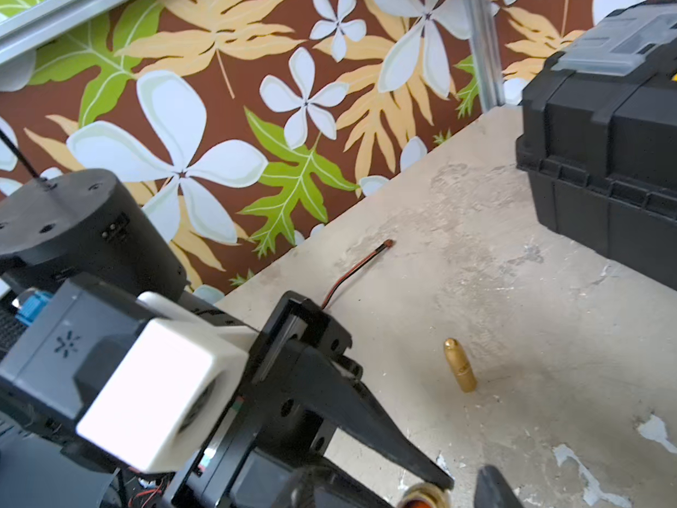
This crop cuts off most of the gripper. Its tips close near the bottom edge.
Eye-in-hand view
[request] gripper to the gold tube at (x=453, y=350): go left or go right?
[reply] right
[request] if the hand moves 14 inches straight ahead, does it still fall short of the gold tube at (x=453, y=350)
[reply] Nope
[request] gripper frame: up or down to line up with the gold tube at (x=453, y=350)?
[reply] Down
